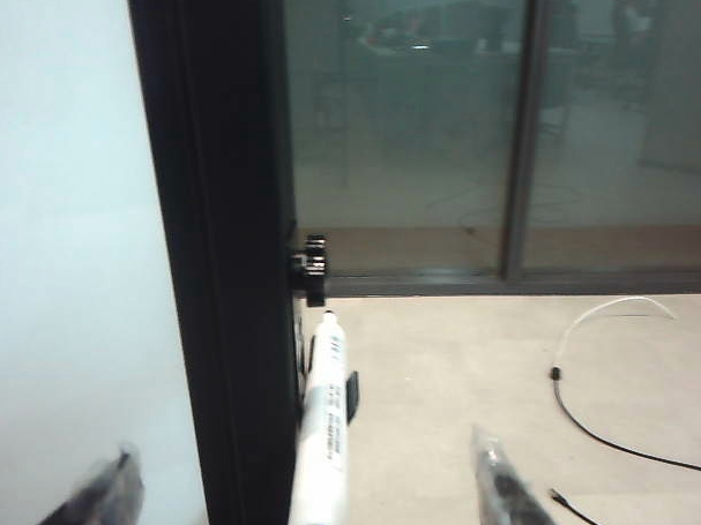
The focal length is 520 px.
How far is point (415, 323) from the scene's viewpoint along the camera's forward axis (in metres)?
1.820

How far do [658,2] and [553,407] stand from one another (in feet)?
4.087

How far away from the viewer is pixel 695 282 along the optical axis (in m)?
1.961

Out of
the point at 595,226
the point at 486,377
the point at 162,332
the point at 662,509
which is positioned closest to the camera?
the point at 162,332

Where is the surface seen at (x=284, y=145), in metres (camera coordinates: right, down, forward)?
(-0.018, -0.032, 0.143)

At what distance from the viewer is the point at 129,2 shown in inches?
5.10

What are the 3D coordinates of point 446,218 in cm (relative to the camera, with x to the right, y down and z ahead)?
(34.7, -15.9, 189.1)

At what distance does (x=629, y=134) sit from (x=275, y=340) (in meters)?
1.901

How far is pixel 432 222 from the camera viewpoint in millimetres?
1898

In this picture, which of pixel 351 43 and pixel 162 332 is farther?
pixel 351 43

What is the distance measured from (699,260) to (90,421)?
87.67 inches

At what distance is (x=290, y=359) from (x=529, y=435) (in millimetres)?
1315

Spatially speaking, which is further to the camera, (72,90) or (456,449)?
(456,449)

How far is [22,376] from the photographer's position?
175mm

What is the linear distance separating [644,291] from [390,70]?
4.094ft

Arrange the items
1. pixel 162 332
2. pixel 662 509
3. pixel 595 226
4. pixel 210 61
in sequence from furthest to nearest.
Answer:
pixel 595 226
pixel 662 509
pixel 162 332
pixel 210 61

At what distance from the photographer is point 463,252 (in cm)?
194.7

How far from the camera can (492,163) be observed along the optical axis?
70.97 inches

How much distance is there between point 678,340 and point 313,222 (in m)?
1.282

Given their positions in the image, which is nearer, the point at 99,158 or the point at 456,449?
the point at 99,158

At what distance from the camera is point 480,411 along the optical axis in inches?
55.45

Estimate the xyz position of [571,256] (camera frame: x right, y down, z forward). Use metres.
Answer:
(0.815, -0.021, 1.937)

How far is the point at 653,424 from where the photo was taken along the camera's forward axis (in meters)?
1.355
